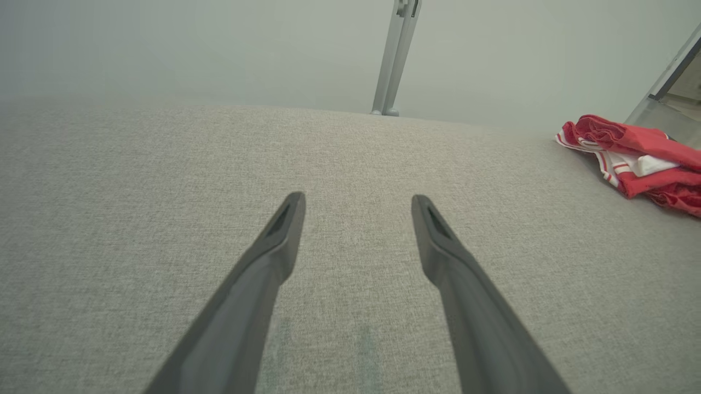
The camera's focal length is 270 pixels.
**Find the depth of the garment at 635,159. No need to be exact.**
Approximately 31 centimetres.

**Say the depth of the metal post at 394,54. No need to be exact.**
It's 62 centimetres away.

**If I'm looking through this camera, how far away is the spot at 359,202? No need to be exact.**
Estimated at 22 centimetres.

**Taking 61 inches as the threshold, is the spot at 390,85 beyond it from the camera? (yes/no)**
no

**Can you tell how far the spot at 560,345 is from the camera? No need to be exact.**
Roughly 16 centimetres from the viewpoint.

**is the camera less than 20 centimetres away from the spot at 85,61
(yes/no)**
no

